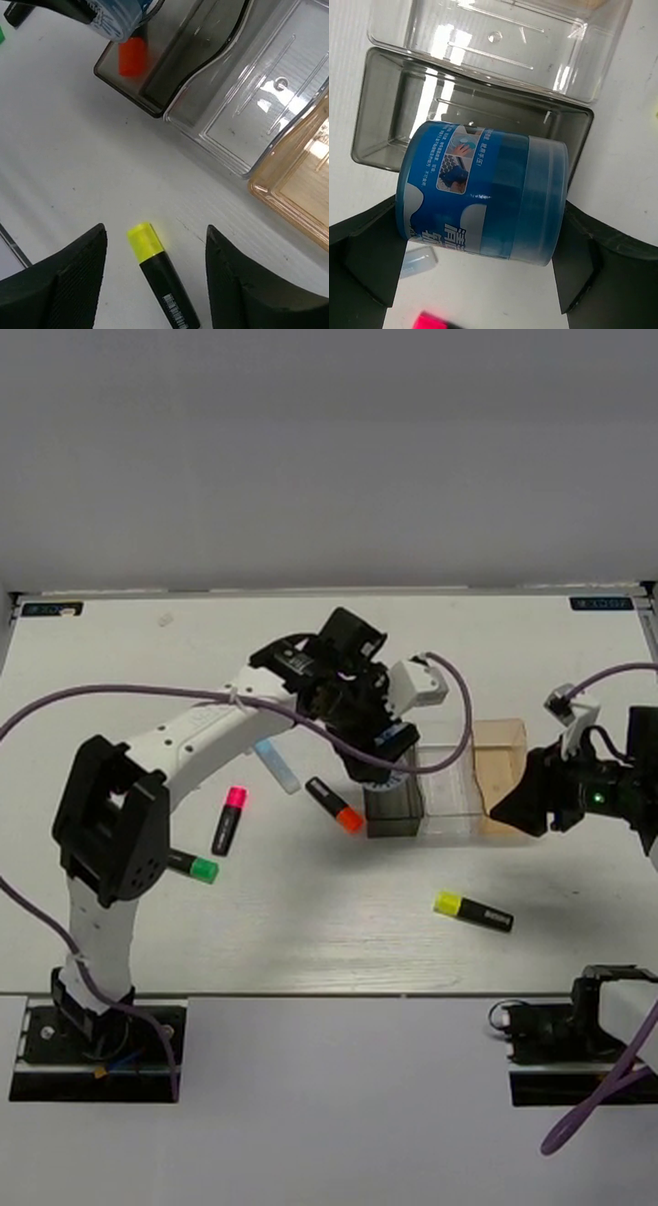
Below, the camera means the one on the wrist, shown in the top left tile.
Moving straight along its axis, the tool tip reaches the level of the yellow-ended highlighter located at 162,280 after 4.9 centimeters.
